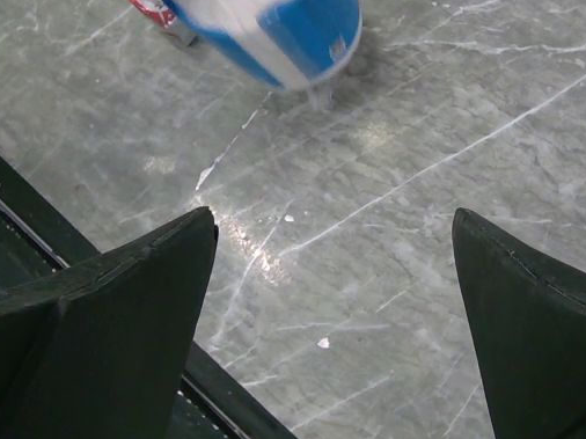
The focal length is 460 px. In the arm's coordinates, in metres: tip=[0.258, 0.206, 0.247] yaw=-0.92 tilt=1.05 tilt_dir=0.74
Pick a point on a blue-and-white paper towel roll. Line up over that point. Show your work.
Blue-and-white paper towel roll: pixel (273, 0)
Spot straight below the gripper: (385, 233)
Gap right in the picture: about -0.048 m
Gap up in the picture: about 0.123 m
Picture right, in the arm's axes = (cos(yaw), sin(yaw)) = (cos(-0.92), sin(-0.92)) = (0.606, -0.796)
Picture up, in the arm's axes = (-sin(yaw), cos(yaw)) = (0.796, 0.606)
Move = gap right * picture right + gap up * picture up = -0.048 * (0.606, -0.796) + 0.123 * (0.796, 0.606) = (0.069, 0.113) m
New position = tip + move = (0.258, 0.206) + (0.069, 0.113) = (0.327, 0.319) m
Distance to move = sqrt(0.069^2 + 0.113^2) = 0.132 m
Lined up to begin with (within 0.02 m)? 0.132 >= 0.02, so no
